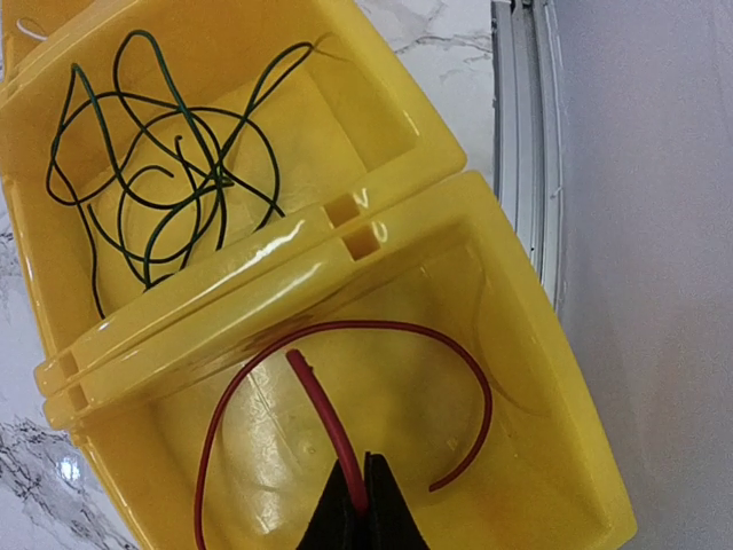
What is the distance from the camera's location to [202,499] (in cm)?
15.3

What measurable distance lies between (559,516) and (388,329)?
100 millimetres

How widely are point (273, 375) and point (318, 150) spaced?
0.10 meters

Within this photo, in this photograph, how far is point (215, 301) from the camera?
0.09 meters

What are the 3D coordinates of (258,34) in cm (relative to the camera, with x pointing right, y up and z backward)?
(-4.3, 10.4, -14.9)

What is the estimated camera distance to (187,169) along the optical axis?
157mm

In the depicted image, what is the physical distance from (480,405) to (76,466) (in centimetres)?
21.4

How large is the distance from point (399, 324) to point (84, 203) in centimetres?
17.1

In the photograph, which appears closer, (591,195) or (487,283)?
(487,283)

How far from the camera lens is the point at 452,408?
0.16m

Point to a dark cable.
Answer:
[162,172]

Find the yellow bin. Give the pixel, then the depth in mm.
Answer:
[265, 288], 89 mm

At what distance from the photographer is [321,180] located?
0.17m

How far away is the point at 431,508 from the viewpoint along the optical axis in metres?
0.15

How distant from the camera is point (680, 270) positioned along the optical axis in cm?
10.9

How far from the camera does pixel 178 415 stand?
162 millimetres

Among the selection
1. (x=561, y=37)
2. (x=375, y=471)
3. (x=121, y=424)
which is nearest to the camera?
(x=375, y=471)

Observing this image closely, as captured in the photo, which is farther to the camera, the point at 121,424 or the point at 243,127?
the point at 243,127

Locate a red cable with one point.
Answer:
(346, 325)

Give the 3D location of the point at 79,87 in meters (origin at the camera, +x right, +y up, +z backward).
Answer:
(-0.110, 0.073, -0.118)
